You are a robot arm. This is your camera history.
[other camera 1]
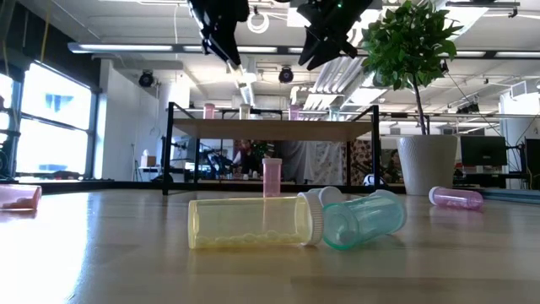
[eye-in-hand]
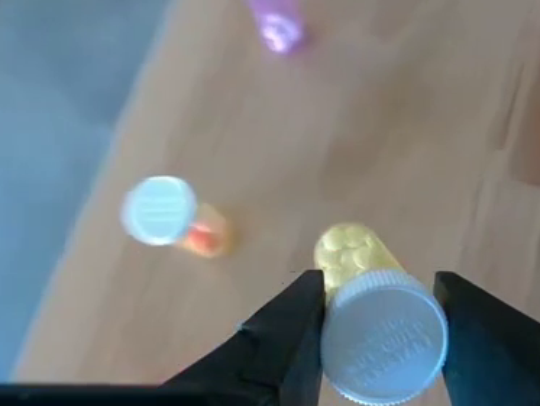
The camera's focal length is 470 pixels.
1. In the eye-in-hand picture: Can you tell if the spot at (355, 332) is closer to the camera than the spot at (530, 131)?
Yes
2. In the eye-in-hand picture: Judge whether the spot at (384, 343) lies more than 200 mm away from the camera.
No
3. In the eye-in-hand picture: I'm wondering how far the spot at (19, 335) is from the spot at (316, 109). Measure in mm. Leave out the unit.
1315
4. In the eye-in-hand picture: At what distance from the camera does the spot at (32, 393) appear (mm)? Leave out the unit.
37
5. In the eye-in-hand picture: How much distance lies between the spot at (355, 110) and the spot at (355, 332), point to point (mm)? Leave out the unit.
177
